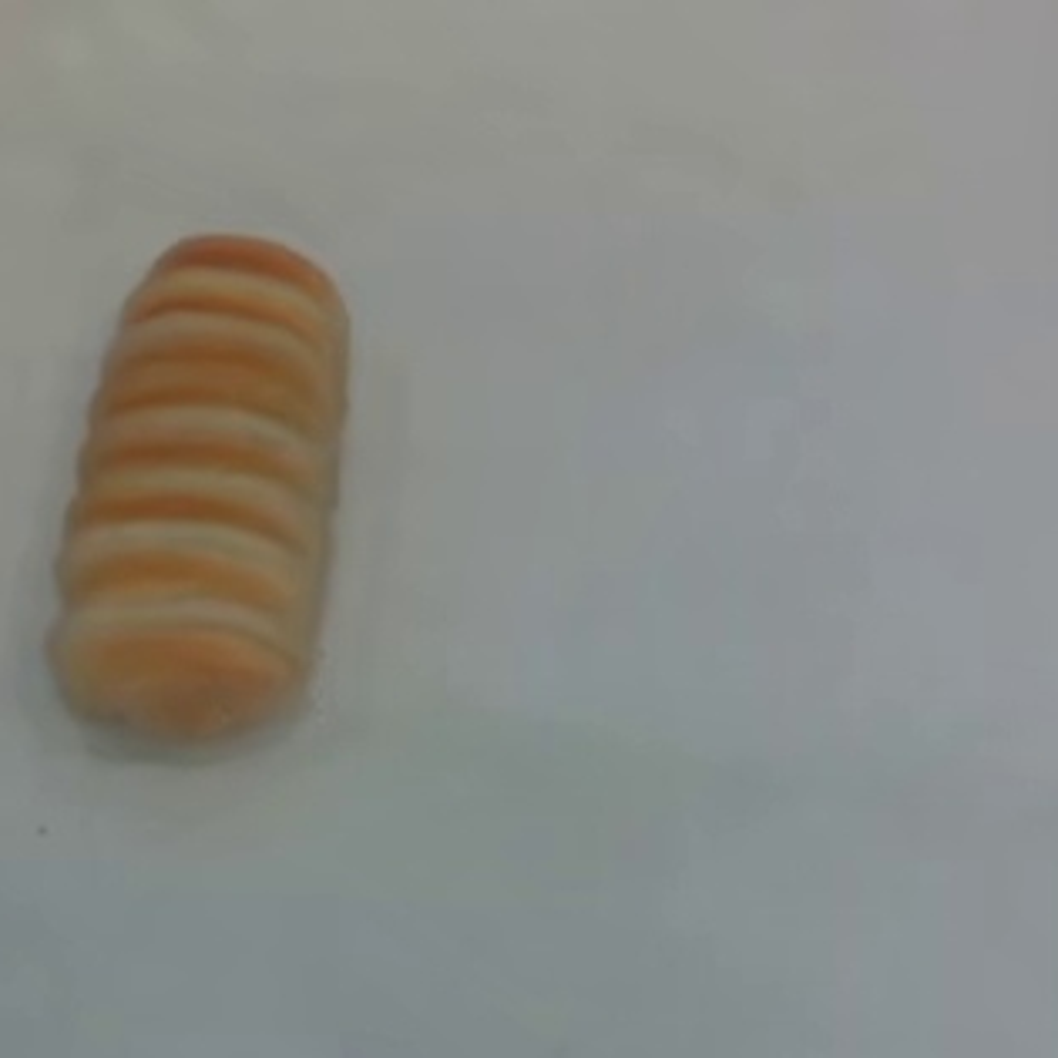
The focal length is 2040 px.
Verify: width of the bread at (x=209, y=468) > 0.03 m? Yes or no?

Yes

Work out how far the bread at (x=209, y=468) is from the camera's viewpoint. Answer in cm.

48.2 cm

